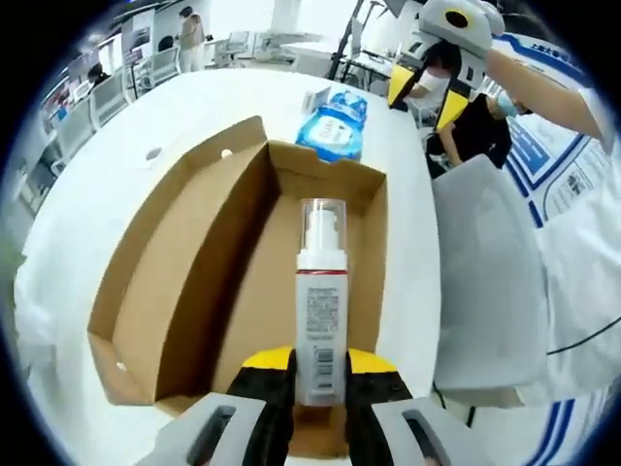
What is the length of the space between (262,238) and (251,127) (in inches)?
5.76

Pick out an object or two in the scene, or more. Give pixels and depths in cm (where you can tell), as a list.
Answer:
- blue soft pack (335, 124): 35.8 cm
- white counter (107, 194)
- white pump bottle (320, 311): 9.9 cm
- shoe box (243, 262): 23.6 cm

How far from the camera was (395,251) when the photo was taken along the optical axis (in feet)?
0.97

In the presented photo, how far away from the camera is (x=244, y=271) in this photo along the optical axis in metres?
0.23

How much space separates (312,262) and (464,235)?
34.2 cm

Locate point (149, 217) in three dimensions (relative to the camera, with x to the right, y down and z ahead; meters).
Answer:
(-0.237, -0.049, 0.209)

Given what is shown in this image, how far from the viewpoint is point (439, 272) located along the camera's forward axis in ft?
0.98

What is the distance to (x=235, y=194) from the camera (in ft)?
0.61

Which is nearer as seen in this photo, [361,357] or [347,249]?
[361,357]

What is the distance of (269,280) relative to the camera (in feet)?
0.77

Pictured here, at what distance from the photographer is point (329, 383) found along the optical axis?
0.304 feet

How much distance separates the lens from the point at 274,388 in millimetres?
65

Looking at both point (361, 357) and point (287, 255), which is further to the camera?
point (287, 255)

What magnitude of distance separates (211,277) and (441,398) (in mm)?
353

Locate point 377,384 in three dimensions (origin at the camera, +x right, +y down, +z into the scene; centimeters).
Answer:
(2.3, 5.3, 6.8)

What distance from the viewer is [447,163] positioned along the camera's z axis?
85.4 centimetres

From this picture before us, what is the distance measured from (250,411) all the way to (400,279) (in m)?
0.27

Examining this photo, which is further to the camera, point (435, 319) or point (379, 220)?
point (435, 319)
